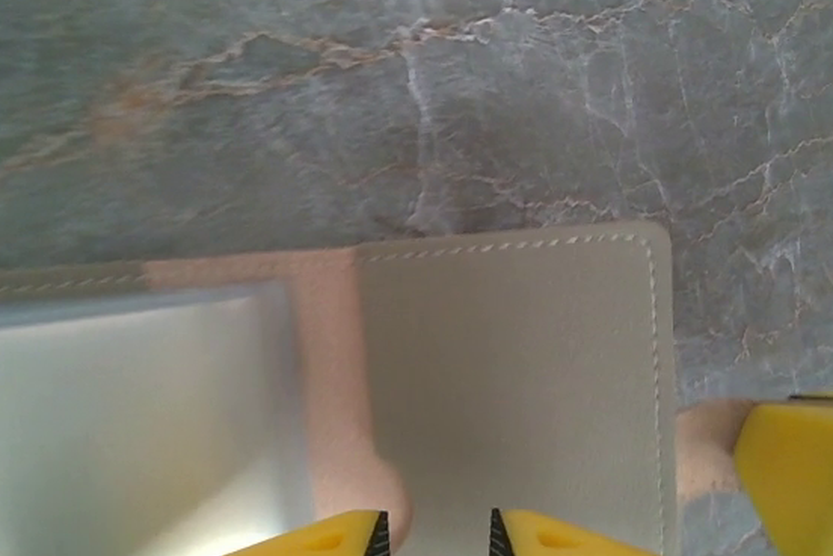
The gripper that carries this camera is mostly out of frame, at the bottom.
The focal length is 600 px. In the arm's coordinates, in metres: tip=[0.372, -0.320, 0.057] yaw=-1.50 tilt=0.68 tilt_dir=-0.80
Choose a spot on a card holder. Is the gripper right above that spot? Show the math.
Card holder: pixel (515, 392)
Spot straight below the gripper: (341, 472)
Gap right in the picture ≈ 0.035 m
Gap up in the picture ≈ 0.017 m
Picture right, in the arm's axes = (cos(yaw), sin(yaw)) = (cos(-1.50), sin(-1.50)) = (0.071, -0.997)
Picture up, in the arm's axes = (-sin(yaw), cos(yaw)) = (0.997, 0.071)
Move = gap right · picture right + gap up · picture up = 0.035 · (0.071, -0.997) + 0.017 · (0.997, 0.071) = (0.019, -0.034) m
Goal = tip + move = (0.372, -0.320) + (0.019, -0.034) = (0.391, -0.354) m
Distance to move = √(0.019² + (-0.034)²) = 0.039 m
Lined up (within 0.02 m)? 0.039 ≥ 0.02, so no
